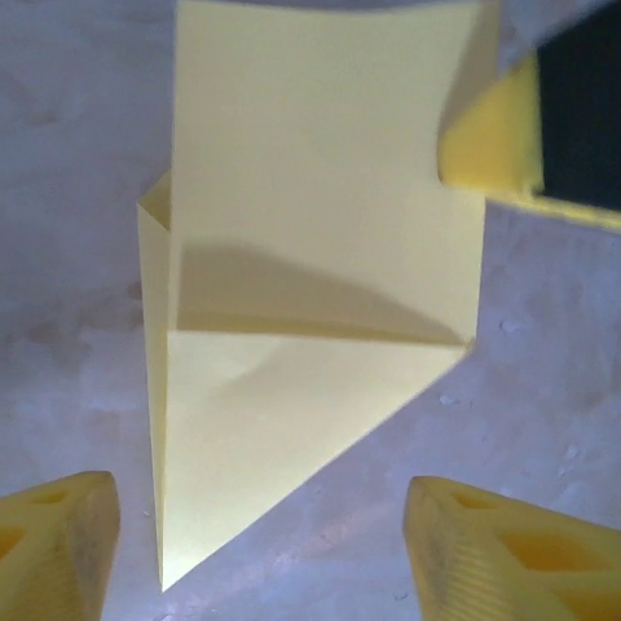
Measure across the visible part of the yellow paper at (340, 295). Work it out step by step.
Actual size ≈ 11.2 cm
Endpoints: (143, 281), (476, 306)
Size in pixels = sqrt((476 - 143)^2 + (306 - 281)^2) = 334 px
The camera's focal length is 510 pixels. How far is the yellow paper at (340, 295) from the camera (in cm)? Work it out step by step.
Distance from the camera = focal length * actual size / size in pixels = 510 * 11.2 / 334 = 17.1 cm
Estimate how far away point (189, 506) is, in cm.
16.5
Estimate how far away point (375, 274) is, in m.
0.16
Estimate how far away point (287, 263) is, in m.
0.16
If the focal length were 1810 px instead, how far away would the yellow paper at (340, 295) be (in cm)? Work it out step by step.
Distance from the camera = focal length * actual size / size in pixels = 1810 * 11.2 / 334 = 60.7 cm
